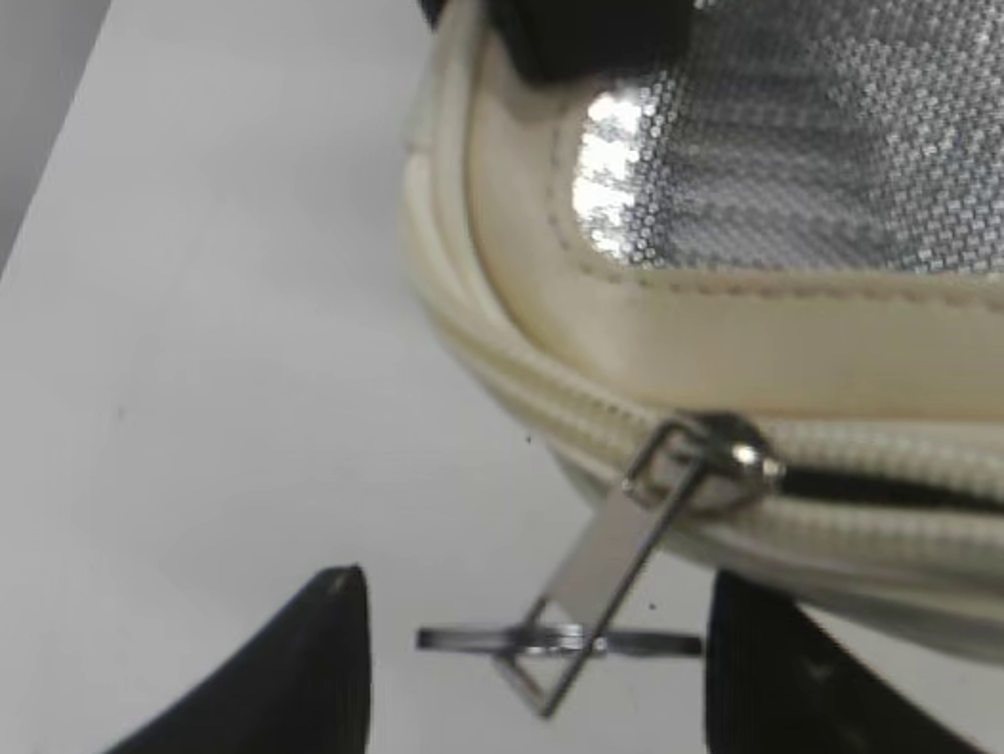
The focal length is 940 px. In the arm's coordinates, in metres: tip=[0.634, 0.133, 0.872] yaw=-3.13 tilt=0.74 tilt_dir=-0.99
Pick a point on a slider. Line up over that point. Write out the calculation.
Slider: at (726, 459)
Spot straight below the gripper: (734, 633)
Gap right in the image ≈ 0.033 m
Gap up in the image ≈ 0.019 m
Image right, in the arm's axes = (cos(yaw), sin(yaw)) = (cos(-3.13), sin(-3.13)) = (-1.000, -0.012)
Image up, in the arm's axes = (-sin(yaw), cos(yaw)) = (0.012, -1.000)
Move = gap right * image right + gap up * image up = 0.033 * (-1.000, -0.012) + 0.019 * (0.012, -1.000) = (-0.033, -0.019) m
Target = tip + move = (0.634, 0.133) + (-0.033, -0.019) = (0.601, 0.114) m
Length of the move = sqrt((-0.033)^2 + (-0.019)^2) = 0.038 m
Lined up before the move (within 0.02 m)? 0.038 >= 0.02, so no
